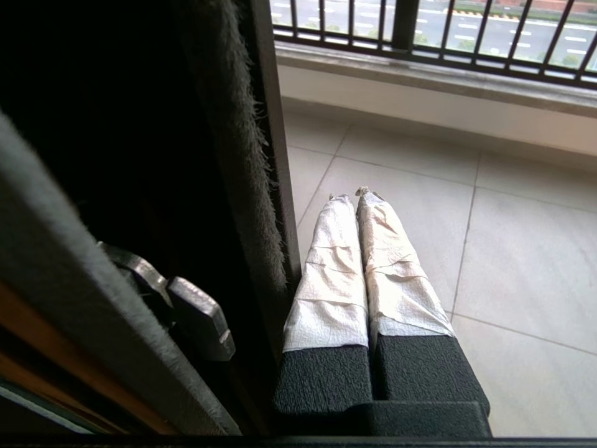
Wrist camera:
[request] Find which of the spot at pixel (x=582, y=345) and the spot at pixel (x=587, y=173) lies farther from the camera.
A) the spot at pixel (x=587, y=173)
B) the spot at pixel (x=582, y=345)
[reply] A) the spot at pixel (x=587, y=173)
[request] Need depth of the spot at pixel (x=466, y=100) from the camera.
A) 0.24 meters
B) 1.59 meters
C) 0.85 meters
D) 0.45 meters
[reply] B) 1.59 meters
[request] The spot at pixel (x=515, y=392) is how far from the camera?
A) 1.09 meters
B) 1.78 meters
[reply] A) 1.09 meters
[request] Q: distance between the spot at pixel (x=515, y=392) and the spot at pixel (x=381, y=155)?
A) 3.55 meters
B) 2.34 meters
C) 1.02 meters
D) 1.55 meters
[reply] C) 1.02 meters
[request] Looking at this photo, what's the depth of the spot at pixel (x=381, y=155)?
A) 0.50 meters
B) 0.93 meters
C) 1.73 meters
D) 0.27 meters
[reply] C) 1.73 meters
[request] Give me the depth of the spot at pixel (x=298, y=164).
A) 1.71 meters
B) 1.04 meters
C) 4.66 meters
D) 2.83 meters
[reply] A) 1.71 meters
